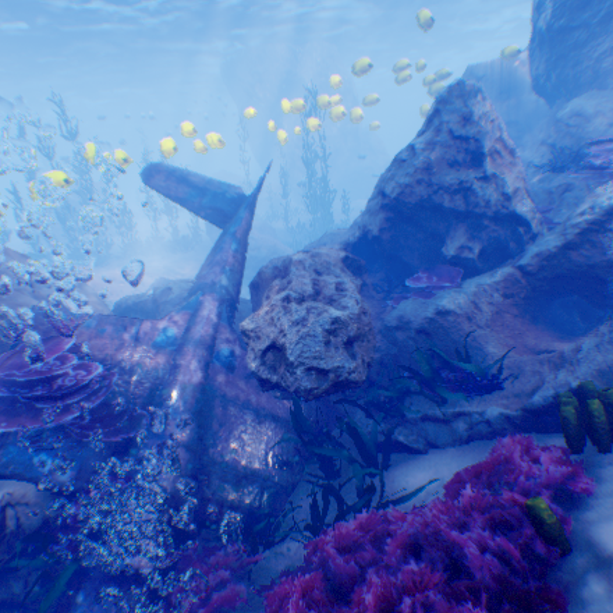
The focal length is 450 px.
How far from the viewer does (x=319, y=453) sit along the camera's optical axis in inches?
263

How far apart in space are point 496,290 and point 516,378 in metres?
1.64

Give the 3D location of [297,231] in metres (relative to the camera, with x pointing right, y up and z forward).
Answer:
(-0.64, 4.74, 29.75)

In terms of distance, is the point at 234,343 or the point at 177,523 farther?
the point at 234,343

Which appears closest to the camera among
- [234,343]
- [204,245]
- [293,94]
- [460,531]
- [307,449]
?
[460,531]

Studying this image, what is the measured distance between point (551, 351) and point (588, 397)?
204cm

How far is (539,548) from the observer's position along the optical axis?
11.8 feet

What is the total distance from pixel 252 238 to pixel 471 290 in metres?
16.9

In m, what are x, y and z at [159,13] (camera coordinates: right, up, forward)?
(-8.53, 16.76, 26.99)

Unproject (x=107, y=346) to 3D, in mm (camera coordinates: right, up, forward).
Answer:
(-3076, -640, 6783)

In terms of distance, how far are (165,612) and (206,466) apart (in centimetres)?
189

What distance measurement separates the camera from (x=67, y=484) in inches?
221

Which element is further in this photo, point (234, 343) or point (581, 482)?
point (234, 343)

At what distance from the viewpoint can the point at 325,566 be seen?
187 inches

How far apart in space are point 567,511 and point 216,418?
15.5 feet

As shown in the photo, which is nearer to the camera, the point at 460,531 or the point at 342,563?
the point at 460,531

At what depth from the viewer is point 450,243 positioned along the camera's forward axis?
8524mm

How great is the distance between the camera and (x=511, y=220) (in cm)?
813

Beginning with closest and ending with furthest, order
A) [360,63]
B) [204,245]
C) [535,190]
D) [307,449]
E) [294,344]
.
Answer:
[294,344]
[307,449]
[535,190]
[360,63]
[204,245]

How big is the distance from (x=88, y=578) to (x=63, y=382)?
2.42m

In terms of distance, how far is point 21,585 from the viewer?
539 centimetres

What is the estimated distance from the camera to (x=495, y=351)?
7.22 meters

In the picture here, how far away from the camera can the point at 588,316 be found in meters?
8.14
